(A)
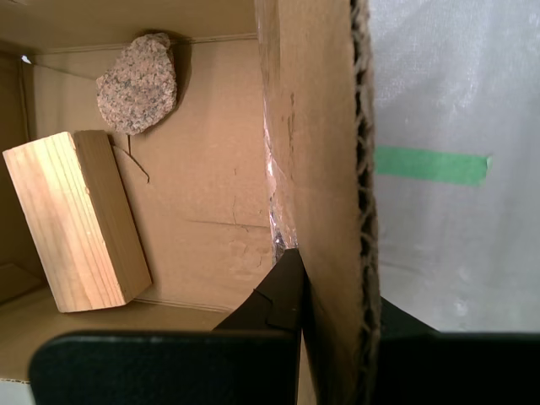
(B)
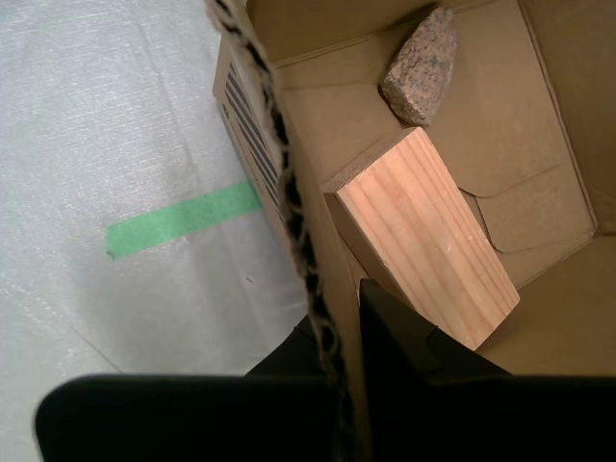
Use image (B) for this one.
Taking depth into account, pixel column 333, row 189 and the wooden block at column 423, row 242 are 56 mm apart.
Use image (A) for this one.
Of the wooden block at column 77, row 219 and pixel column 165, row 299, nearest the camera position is the wooden block at column 77, row 219.
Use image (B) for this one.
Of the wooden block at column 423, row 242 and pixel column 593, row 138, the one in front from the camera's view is the wooden block at column 423, row 242.
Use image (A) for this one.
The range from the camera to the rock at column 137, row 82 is 208 mm.
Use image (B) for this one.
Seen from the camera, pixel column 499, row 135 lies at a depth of 257 mm.
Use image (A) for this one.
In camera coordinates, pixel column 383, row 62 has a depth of 198 mm.
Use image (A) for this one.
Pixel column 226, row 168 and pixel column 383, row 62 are 119 mm apart.
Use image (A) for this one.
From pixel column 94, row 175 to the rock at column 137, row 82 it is 67 mm.
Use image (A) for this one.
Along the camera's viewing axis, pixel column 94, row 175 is 218 mm out.
